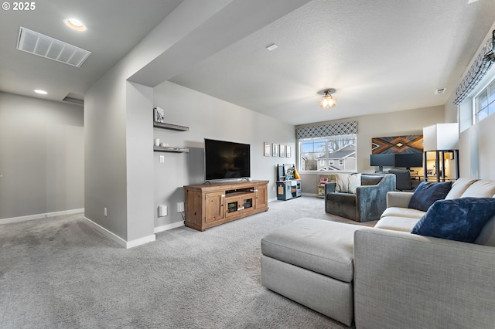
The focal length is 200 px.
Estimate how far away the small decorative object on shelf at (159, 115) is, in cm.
313.5
